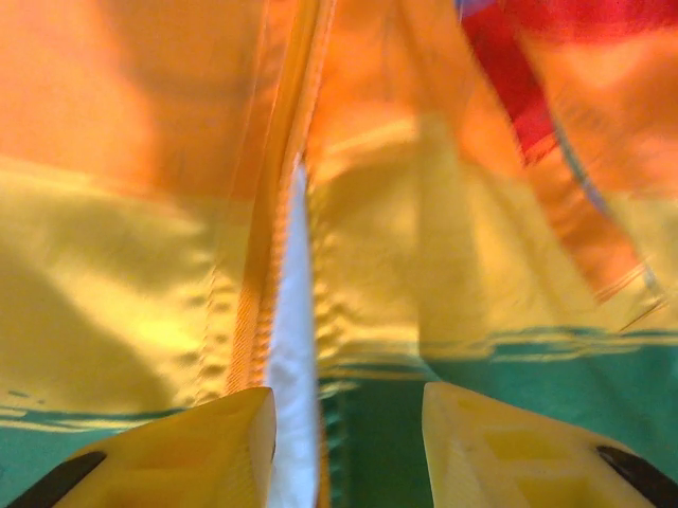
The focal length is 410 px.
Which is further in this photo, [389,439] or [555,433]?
[389,439]

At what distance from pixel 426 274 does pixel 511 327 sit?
32 mm

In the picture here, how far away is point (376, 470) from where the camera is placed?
11.2 cm

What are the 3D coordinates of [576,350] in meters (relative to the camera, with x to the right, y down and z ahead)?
(0.075, 0.031, 0.132)

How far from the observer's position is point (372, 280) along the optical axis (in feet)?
0.376

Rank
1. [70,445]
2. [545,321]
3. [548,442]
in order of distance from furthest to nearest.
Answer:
[545,321]
[70,445]
[548,442]

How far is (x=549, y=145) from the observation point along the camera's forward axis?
13.4 cm

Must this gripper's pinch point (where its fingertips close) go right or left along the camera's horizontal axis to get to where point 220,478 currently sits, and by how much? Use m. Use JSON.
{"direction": "left", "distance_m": 0.019}

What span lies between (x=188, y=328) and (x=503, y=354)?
0.298 feet

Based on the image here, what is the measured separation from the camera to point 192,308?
0.343 feet

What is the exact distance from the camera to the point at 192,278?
0.345ft

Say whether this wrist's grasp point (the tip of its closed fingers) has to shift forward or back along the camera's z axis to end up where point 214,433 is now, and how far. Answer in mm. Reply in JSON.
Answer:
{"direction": "back", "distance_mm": 22}

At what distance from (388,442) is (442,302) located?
1.65 inches

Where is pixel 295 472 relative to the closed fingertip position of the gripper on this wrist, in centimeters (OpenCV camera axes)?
(-1.4, 2.3, 1.4)

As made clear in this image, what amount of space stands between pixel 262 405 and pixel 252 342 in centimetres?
2.6

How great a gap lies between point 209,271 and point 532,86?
0.117 meters

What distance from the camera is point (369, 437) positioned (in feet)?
0.368

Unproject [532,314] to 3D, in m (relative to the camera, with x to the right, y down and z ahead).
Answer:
(0.059, 0.019, 0.127)

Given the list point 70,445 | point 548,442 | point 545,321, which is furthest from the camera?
point 545,321

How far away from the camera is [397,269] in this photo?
0.382 ft

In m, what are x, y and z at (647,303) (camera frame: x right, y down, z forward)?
(0.103, 0.016, 0.137)

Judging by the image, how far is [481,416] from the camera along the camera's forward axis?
0.074 metres

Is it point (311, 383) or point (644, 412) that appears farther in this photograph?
point (644, 412)

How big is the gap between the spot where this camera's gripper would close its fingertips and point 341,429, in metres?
0.021

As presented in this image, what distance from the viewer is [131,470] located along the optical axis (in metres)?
0.061

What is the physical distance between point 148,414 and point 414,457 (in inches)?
2.87

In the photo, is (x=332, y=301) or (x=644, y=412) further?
(x=644, y=412)
